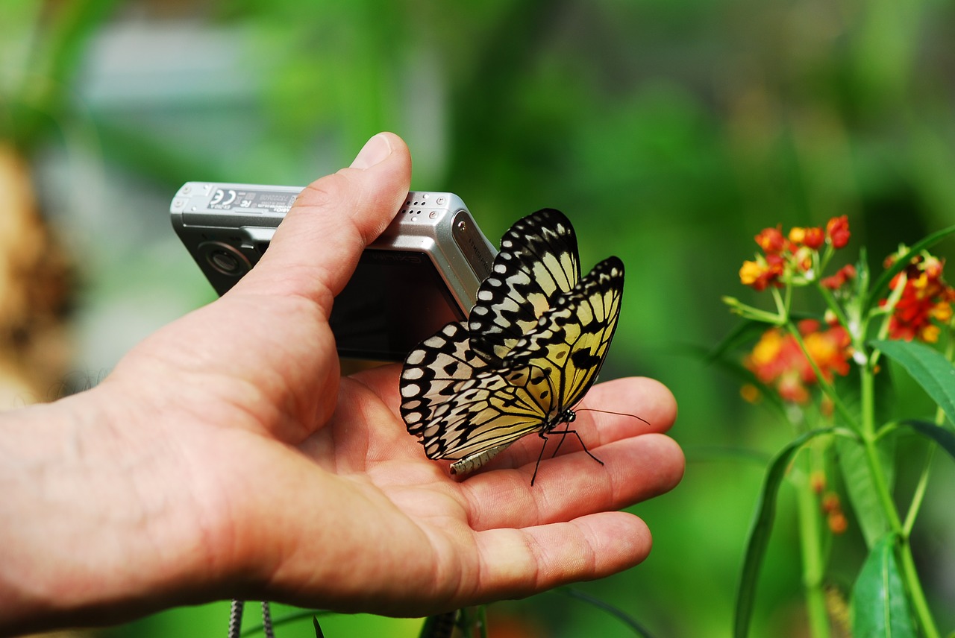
Measured across, the orange flower @ [794, 364] comes to 3.2 centimetres.
Comparing the orange flower @ [794, 364] and the green leaf @ [765, 531], the more distant object is the orange flower.
The silver compact camera @ [384, 273] sits 29.9 centimetres from the camera.
